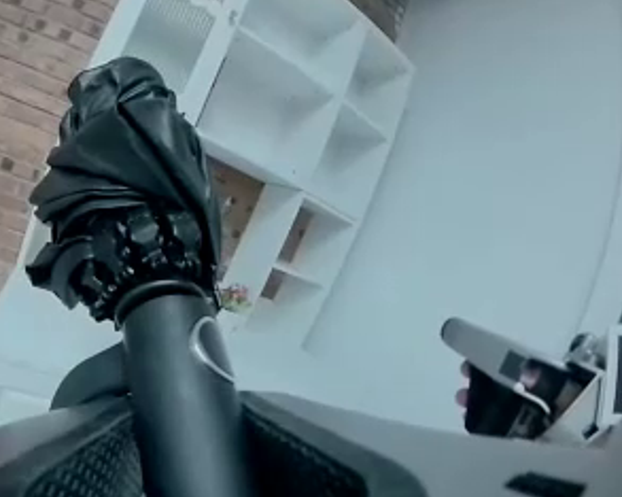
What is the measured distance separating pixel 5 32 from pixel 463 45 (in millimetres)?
1783

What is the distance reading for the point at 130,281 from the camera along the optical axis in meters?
0.095

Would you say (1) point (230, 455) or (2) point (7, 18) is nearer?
(1) point (230, 455)

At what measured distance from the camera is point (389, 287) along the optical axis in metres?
1.285

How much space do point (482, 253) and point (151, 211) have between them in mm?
1161

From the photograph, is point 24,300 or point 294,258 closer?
point 24,300

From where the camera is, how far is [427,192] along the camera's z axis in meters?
1.292

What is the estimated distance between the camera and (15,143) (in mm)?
697

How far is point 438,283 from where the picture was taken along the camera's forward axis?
1.163 meters

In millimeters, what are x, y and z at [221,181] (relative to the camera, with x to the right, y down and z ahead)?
(-336, -263, 1204)

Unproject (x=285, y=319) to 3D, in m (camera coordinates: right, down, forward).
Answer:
(-0.096, 0.294, 1.339)

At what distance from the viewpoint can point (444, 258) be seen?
1.176 m

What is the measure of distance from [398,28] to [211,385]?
78.67 inches

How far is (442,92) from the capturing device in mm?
1347

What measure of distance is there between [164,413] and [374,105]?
4.693ft

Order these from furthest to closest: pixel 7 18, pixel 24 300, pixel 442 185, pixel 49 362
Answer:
pixel 442 185
pixel 7 18
pixel 24 300
pixel 49 362

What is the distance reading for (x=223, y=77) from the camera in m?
1.020

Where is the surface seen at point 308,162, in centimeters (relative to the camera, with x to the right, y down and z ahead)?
(0.1, -27.6, 104.7)

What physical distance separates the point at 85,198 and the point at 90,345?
591 millimetres

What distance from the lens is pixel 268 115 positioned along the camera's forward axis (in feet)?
3.845

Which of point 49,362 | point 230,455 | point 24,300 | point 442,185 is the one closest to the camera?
point 230,455

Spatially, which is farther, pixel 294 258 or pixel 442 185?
pixel 294 258

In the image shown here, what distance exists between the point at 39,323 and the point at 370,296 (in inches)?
45.00
